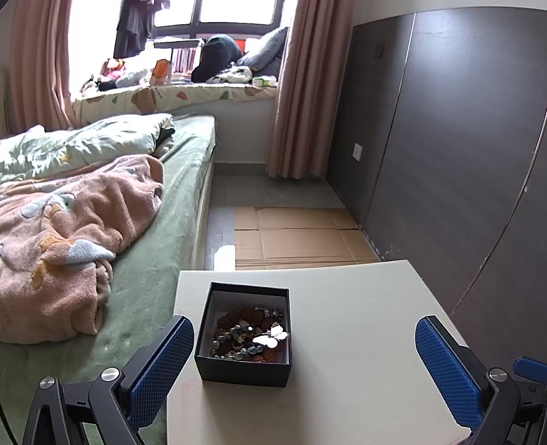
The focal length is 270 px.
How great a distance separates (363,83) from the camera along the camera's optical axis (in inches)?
51.78

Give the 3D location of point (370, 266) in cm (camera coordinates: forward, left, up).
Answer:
(46.9, -18.2, -8.3)

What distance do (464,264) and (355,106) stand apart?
44.76 inches

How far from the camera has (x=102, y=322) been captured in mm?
310

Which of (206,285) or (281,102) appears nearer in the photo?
(206,285)

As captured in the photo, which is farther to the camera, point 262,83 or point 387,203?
point 262,83

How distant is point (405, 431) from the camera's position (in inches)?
8.17

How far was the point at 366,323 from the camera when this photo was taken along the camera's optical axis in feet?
1.178

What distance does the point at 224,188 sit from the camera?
5.563 feet

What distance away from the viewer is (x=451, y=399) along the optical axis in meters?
0.060

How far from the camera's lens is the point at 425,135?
855mm

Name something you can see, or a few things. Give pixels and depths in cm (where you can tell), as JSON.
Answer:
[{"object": "pink blanket", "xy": [42, 251]}, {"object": "green sheet", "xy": [146, 285], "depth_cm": 38.5}, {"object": "dark panelled wall", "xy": [495, 156], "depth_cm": 54.1}, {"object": "white table", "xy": [344, 415], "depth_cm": 23.7}, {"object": "open black box", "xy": [244, 372], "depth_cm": 24.9}]

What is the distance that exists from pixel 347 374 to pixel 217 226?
1118 millimetres

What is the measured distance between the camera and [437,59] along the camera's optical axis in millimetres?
721

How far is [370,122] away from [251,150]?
2.787 ft

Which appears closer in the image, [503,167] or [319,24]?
[503,167]

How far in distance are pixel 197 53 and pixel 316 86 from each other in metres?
1.281

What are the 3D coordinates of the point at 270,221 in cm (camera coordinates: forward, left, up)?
(140.3, 1.6, 0.4)
